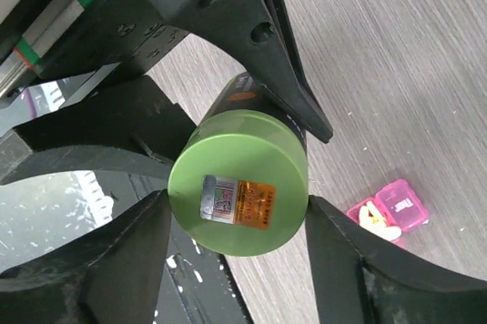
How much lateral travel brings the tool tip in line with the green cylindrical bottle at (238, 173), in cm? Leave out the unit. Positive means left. -0.2
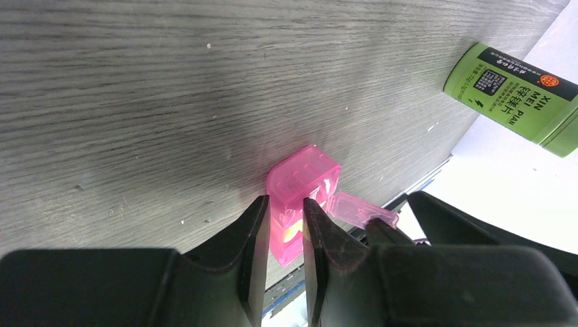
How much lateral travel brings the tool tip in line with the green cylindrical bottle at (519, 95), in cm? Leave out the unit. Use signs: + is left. -17.8
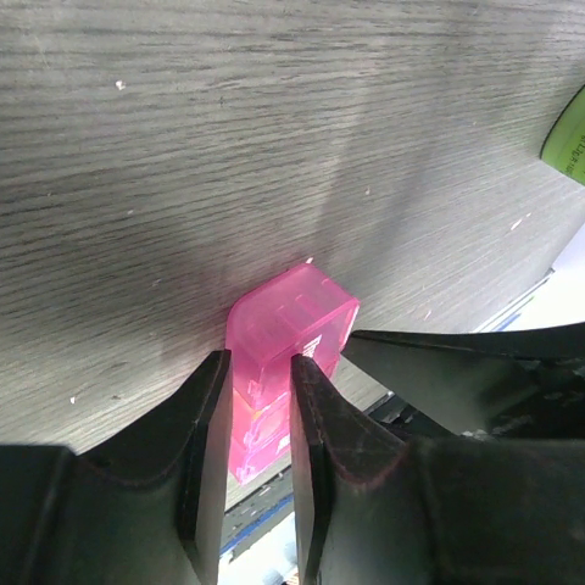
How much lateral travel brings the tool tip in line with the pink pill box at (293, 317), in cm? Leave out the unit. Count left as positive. -1.1
